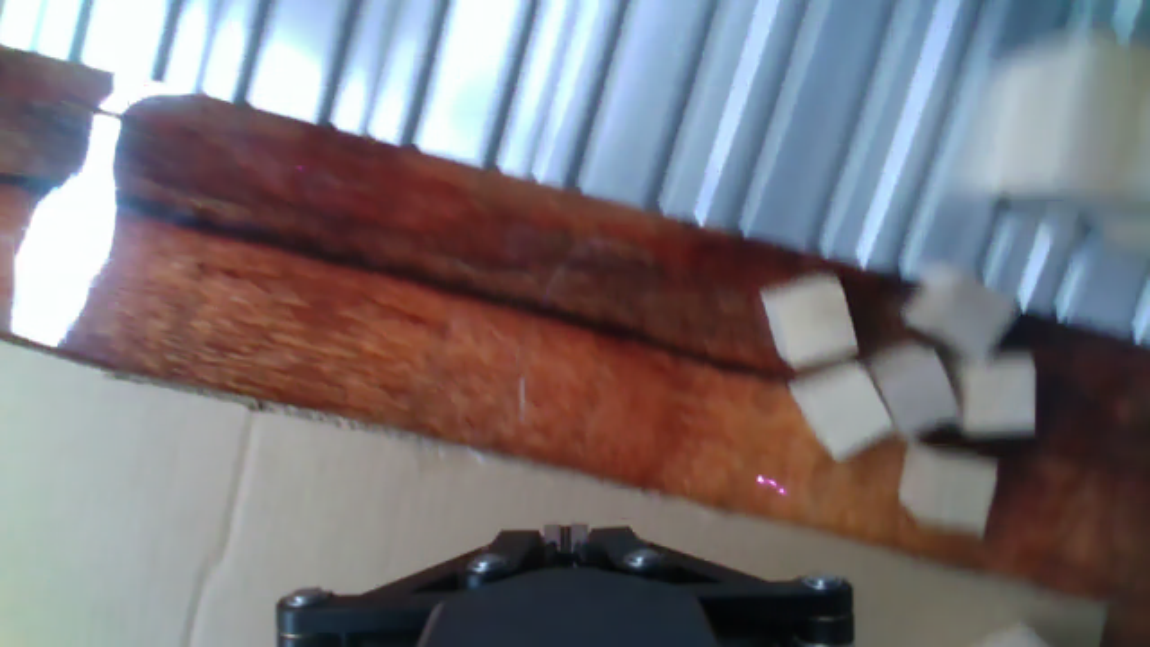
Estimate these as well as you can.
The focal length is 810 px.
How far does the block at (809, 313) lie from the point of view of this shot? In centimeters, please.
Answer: 36.3 centimeters
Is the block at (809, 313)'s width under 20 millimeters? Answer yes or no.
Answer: no
